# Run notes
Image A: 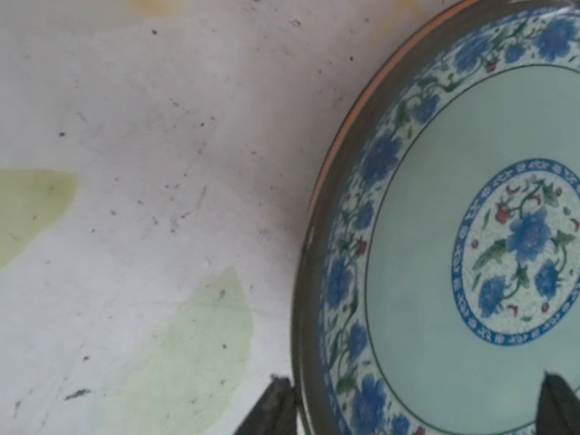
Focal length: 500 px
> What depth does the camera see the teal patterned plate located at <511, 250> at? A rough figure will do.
0.15 meters
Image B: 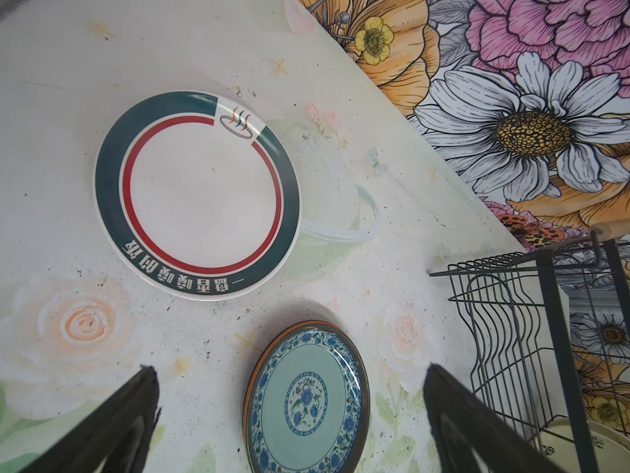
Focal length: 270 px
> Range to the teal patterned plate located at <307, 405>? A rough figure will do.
0.28 meters
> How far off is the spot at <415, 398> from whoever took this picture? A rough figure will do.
0.40 meters
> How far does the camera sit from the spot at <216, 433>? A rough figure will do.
0.25 meters
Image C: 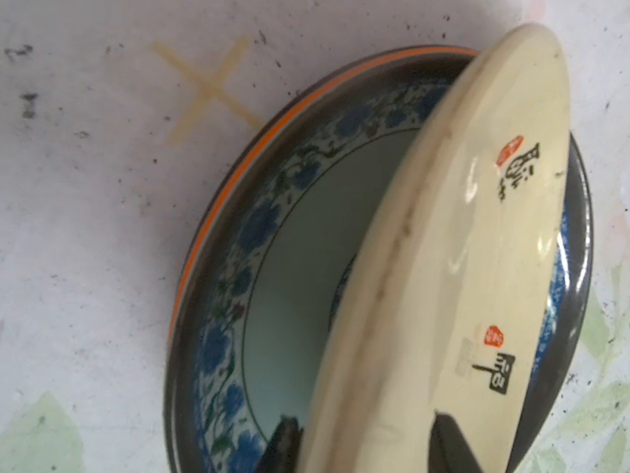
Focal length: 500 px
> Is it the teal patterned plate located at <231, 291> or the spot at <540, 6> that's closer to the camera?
The teal patterned plate located at <231, 291>
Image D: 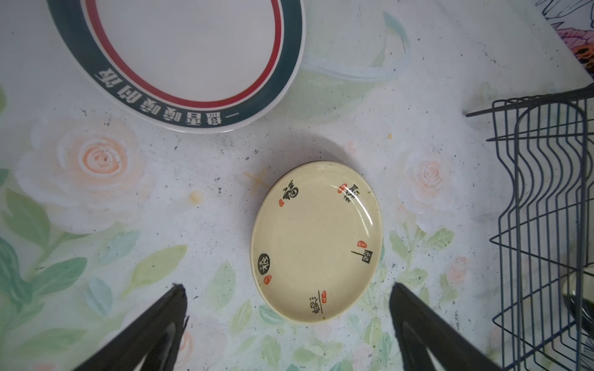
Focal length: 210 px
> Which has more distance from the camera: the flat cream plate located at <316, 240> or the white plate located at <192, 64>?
The flat cream plate
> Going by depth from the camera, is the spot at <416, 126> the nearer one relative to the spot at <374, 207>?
No
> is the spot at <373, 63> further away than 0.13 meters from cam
Yes
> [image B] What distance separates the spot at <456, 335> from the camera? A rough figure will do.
0.47 meters
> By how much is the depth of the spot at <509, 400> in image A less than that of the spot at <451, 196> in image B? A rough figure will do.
0.38 meters
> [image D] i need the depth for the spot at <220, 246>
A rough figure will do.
0.22 meters
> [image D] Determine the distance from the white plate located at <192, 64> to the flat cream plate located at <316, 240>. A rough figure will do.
0.19 meters
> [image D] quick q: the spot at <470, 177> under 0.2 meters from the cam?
No
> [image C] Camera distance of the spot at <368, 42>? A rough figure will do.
0.14 meters
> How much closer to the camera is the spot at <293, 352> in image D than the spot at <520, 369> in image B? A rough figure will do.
0.33 meters
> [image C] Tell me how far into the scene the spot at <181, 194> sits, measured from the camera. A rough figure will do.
0.14 meters
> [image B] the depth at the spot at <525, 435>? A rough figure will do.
0.54 meters
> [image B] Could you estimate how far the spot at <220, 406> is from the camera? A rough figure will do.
0.25 meters
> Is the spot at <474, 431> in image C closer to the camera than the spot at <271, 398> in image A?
No
